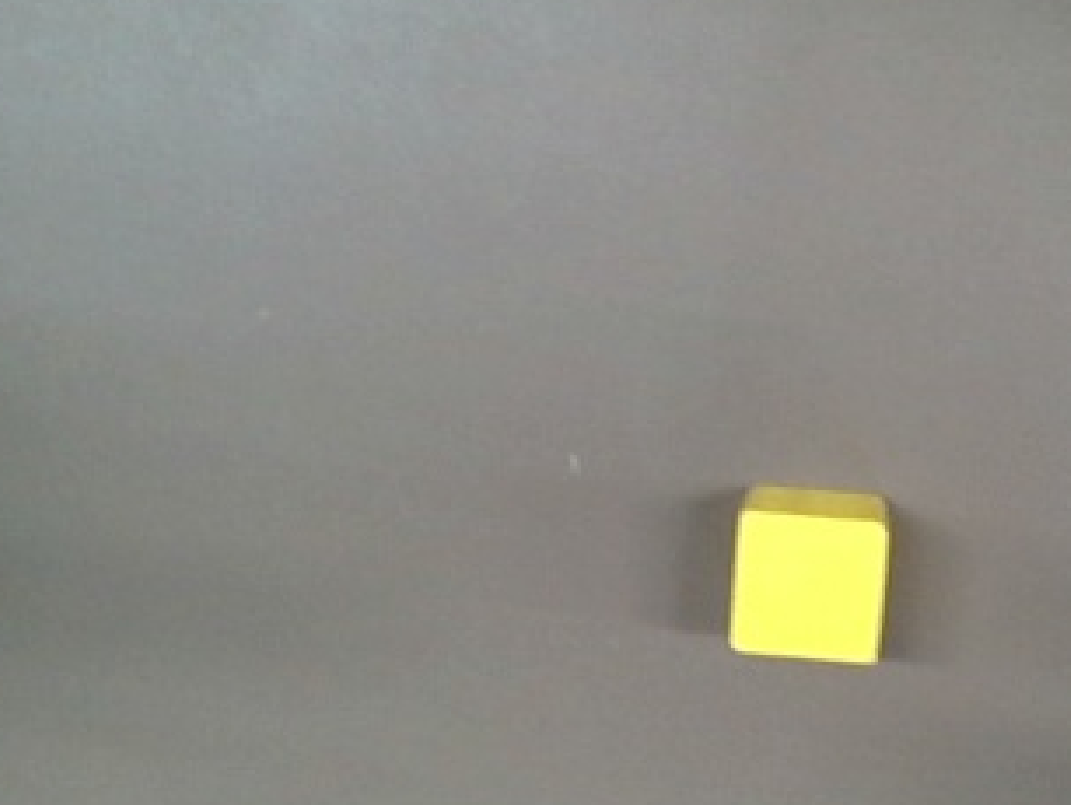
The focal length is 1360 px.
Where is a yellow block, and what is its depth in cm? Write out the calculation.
Pixel: (813, 544)
Endpoints: (737, 567), (887, 580)
Size in pixels = √((887 − 737)² + (580 − 567)²) = 151 px
True size ≈ 5.0 cm
Depth = focal length × true size ÷ size in pixels = 1360 × 5.0 ÷ 151 = 45.0 cm
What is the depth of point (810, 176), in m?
0.484
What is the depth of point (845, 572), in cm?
44.9
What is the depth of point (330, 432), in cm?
51.4
